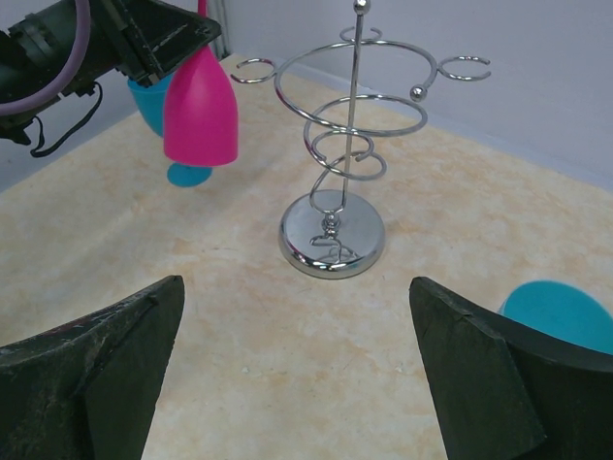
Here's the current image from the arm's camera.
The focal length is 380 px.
From the camera, how far is point (x=610, y=281) (millimetres)? A rough figure will do. Leave out the unit. 483
Which is nearer in depth, point (x=112, y=139) or point (x=177, y=194)? point (x=177, y=194)
Estimate the distance from the camera to point (x=284, y=270). [millimetres] A rough figure will do. Leave out the unit. 502
For this photo, is point (x=111, y=149) or point (x=311, y=330) closer to the camera? point (x=311, y=330)
In this picture, how far from the camera is point (x=107, y=234) (millimetres)? A rough figure will do. Leave out the unit. 546
